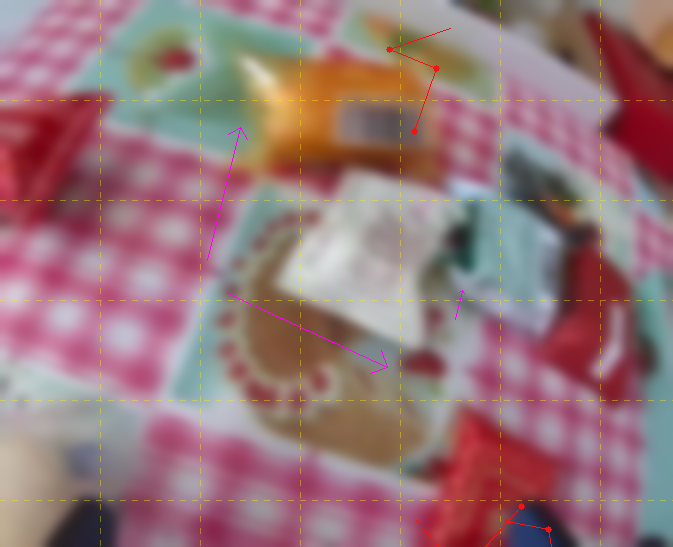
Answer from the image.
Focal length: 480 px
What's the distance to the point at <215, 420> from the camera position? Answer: ~0.165 m.
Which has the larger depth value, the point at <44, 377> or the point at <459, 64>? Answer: The point at <459, 64>.
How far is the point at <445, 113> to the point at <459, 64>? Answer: ~0.064 m.
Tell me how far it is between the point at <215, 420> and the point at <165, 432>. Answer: ~0.019 m.
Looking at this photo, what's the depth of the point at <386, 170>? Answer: ~0.241 m.
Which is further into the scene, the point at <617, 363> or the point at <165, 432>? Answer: The point at <617, 363>.
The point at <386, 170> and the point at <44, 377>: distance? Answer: ~0.184 m.
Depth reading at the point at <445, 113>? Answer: ~0.290 m.
